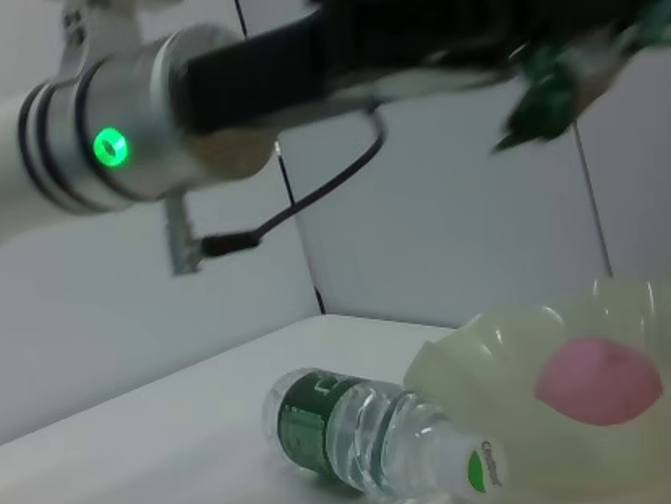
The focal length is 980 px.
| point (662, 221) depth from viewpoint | 24 in |
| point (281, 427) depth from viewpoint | 23 in |
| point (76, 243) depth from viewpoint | 35 in |
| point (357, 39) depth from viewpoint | 13 in |
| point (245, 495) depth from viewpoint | 24 in |
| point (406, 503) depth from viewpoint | 21 in |
